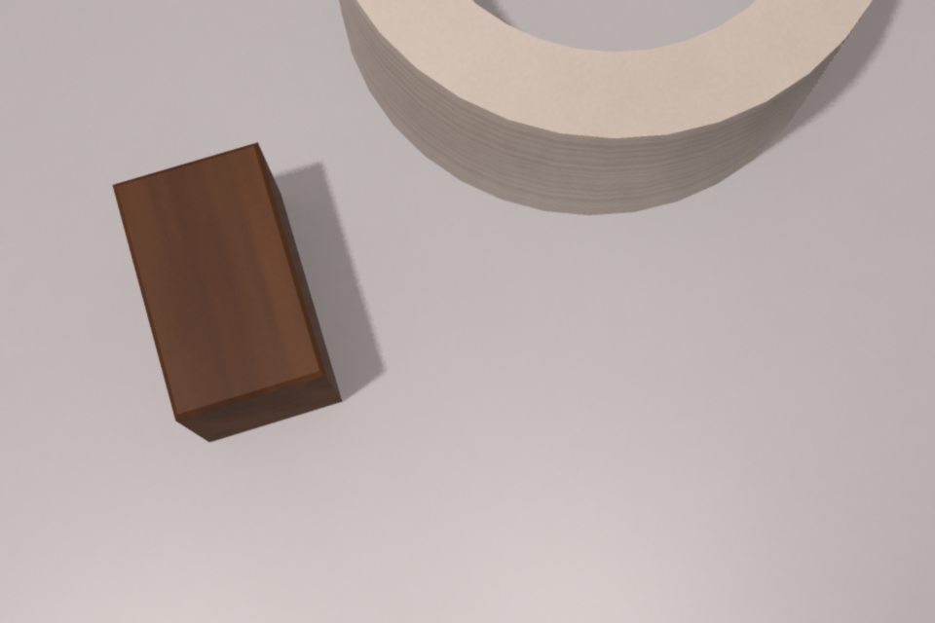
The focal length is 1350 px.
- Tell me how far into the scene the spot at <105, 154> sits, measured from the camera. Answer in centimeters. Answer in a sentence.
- The spot at <105, 154> has a depth from the camera of 28.7 cm.
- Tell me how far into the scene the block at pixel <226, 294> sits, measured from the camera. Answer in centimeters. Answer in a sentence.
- The block at pixel <226, 294> has a depth from the camera of 24.5 cm.
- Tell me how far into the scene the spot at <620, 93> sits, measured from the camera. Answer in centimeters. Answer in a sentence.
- The spot at <620, 93> has a depth from the camera of 23.9 cm.
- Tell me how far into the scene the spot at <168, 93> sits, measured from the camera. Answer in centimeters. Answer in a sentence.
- The spot at <168, 93> has a depth from the camera of 29.0 cm.
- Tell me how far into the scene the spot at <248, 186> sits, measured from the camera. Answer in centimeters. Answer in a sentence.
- The spot at <248, 186> has a depth from the camera of 24.9 cm.
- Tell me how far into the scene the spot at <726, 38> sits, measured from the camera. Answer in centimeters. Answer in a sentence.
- The spot at <726, 38> has a depth from the camera of 24.1 cm.
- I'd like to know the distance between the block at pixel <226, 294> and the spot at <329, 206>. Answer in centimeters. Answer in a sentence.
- Between the block at pixel <226, 294> and the spot at <329, 206>, the distance is 4.6 cm.
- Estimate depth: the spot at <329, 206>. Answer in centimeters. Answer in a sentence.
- Looking through the camera, the spot at <329, 206> is about 28.4 cm away.
